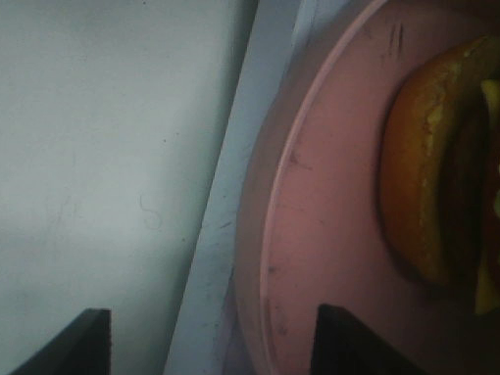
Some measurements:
(1) hmm, the burger located at (x=433, y=187)... left of my hand or right?
Solution: right
(2) Range to the burger located at (x=433, y=187)?
Solution: 20.3 cm
